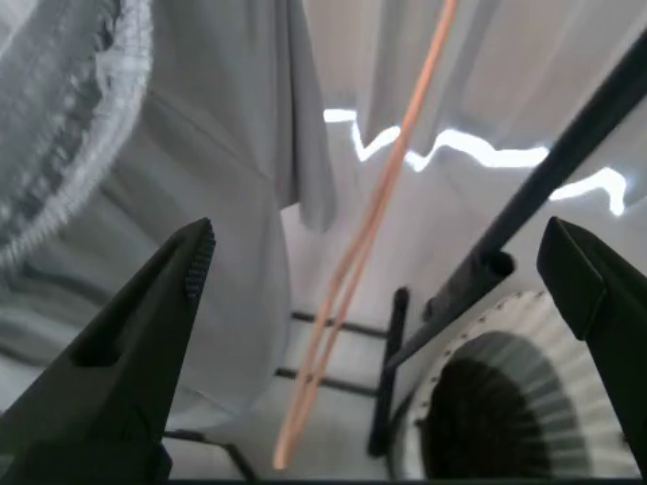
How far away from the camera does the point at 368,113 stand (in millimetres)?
1216

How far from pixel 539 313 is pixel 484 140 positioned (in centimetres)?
69.5

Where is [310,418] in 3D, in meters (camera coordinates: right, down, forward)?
(-0.029, 0.418, 1.041)

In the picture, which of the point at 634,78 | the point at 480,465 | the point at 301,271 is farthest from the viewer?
the point at 301,271

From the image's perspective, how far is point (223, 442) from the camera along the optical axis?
1027 mm

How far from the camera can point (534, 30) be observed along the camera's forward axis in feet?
3.015

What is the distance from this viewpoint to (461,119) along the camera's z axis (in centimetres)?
120.5

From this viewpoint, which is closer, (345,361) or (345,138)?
(345,361)

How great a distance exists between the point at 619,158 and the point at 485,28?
1.988ft

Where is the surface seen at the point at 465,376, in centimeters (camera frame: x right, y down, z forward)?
(32.7, 30.8, 98.8)

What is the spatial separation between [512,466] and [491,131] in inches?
34.36

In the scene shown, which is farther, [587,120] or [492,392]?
[492,392]

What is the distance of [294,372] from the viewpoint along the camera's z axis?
1.077 metres

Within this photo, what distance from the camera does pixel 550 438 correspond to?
84.3 cm

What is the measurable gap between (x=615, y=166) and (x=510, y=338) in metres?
0.754

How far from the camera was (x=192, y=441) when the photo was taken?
101.8cm

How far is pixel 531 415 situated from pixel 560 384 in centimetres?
15.2

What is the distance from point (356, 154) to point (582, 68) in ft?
2.019

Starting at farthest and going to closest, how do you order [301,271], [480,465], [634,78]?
[301,271]
[480,465]
[634,78]

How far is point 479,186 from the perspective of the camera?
1.270 m

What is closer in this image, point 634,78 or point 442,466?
point 634,78

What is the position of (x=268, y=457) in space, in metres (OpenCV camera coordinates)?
(-0.125, 0.496, 1.011)

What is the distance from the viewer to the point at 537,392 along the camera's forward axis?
864 mm
